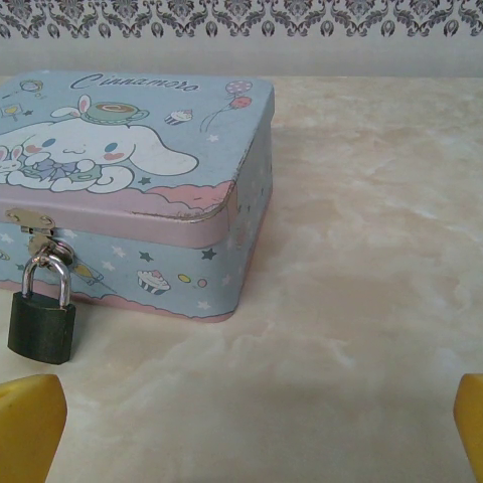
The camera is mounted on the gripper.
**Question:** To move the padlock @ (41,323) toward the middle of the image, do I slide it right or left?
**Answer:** right

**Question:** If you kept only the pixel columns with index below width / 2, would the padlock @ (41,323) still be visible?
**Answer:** yes

